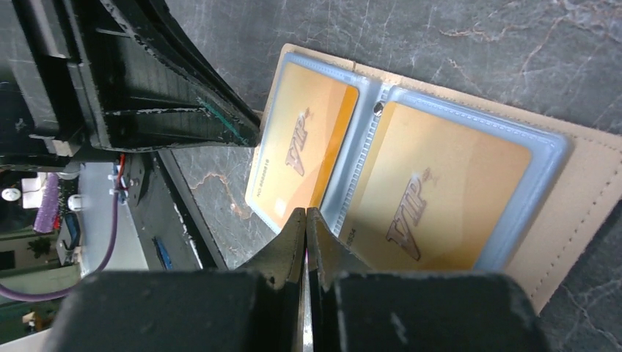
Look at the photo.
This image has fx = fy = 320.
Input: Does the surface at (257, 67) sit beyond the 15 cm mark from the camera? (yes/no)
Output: yes
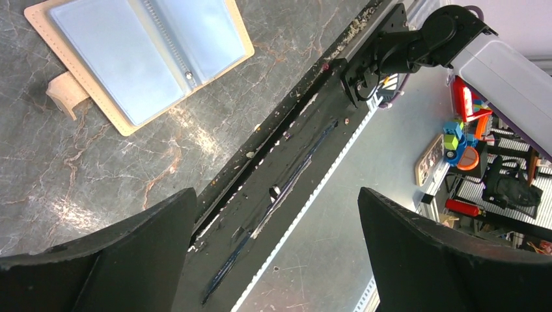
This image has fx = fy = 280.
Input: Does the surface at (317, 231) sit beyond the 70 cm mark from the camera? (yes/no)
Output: no
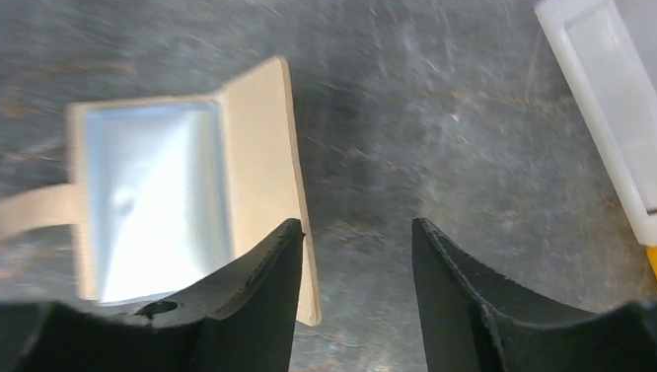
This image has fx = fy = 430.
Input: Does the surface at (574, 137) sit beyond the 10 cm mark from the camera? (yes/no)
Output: yes
